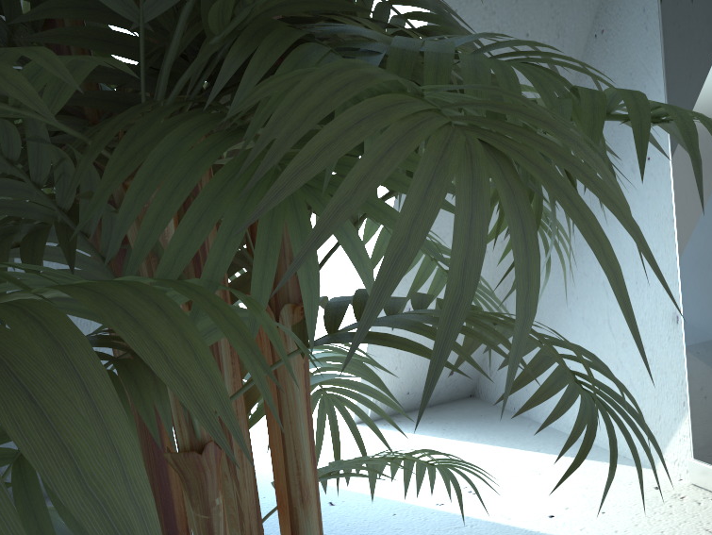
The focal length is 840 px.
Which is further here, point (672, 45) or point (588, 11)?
point (588, 11)

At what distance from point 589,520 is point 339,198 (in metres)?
1.71

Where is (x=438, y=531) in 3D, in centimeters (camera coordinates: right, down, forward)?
(18, 57, 178)

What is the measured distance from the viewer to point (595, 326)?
211 centimetres

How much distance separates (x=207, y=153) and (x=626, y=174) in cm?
169

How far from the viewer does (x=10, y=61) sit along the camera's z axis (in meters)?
0.33

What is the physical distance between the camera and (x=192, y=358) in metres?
0.26

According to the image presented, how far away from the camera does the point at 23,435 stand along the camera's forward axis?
190 mm

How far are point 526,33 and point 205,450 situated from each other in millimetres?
1617

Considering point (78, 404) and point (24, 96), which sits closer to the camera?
point (78, 404)

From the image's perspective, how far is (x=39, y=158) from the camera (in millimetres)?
455

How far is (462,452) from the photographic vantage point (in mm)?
2261

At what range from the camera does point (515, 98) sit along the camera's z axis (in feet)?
0.87

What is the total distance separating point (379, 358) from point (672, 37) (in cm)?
122

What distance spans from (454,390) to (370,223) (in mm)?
1979

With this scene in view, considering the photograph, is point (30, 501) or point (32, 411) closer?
point (32, 411)

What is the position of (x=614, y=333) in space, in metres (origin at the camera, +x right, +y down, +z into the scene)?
(0.64, 0.16, 2.04)

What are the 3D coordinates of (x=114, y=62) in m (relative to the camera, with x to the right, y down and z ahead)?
(-0.09, -0.08, 0.32)

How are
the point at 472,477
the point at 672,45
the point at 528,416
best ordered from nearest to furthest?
1. the point at 672,45
2. the point at 472,477
3. the point at 528,416

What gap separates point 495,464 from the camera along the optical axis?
2.14 meters

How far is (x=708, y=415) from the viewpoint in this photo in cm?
178

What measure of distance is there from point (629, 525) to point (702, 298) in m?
0.50

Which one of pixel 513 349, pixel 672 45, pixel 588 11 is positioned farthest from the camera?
pixel 588 11
